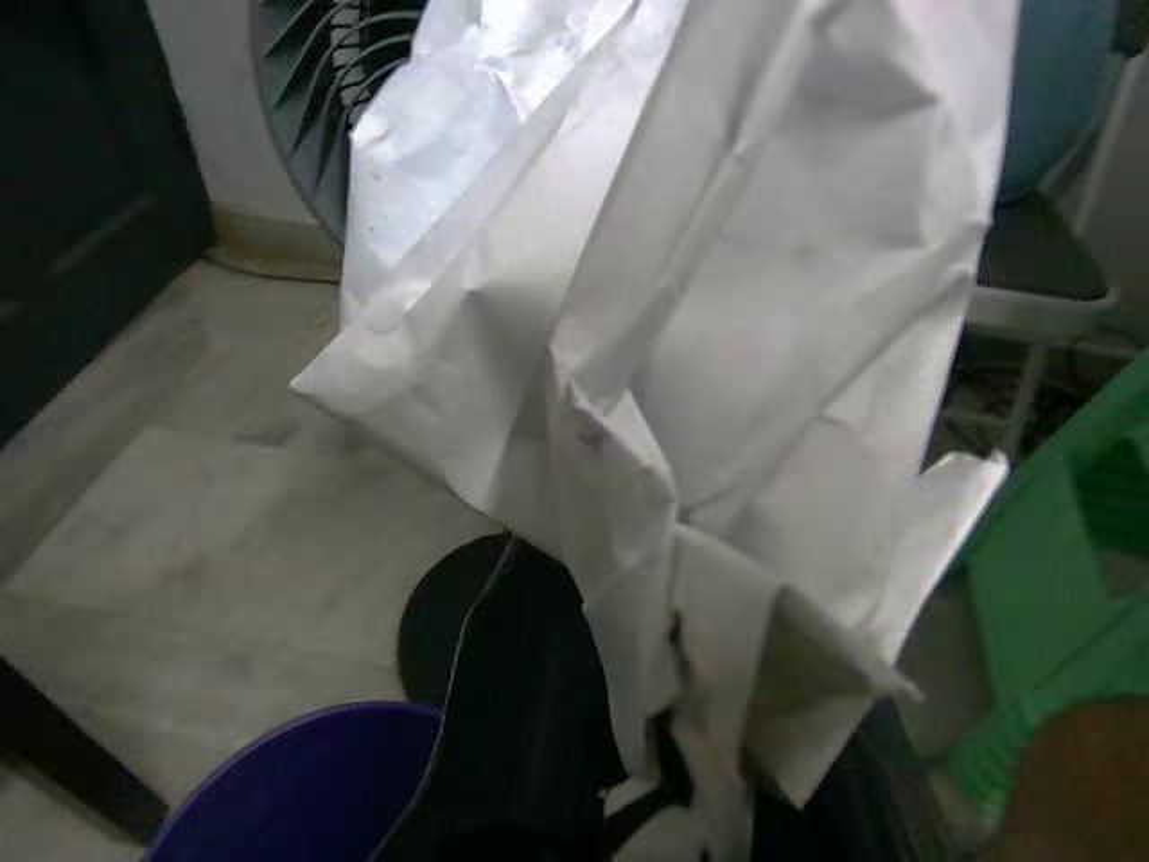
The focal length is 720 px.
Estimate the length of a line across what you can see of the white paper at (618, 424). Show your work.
True span ≈ 5.4 cm
Edge pixels: (344, 418), (929, 432)
Span in pixels = sqrt((929 - 344)^2 + (432 - 418)^2) = 585 px
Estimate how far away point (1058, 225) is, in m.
0.83
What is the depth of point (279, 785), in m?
0.51
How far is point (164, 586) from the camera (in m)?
0.88
